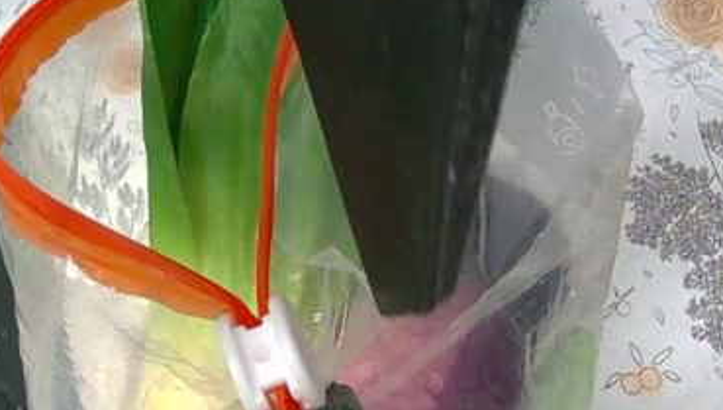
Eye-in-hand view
Which is more close to camera, point (714,185) or point (420,205)? -> Point (420,205)
Which is more close to camera, point (457,12) or point (680,171)? -> Point (457,12)
Which is more close to camera, point (383,34) or point (16,350)? -> Point (383,34)
i need the depth for point (694,114)
Round it. -> Approximately 40 cm
Using depth, how far is point (16,350) from point (680,171)? Round it. -> Approximately 31 cm
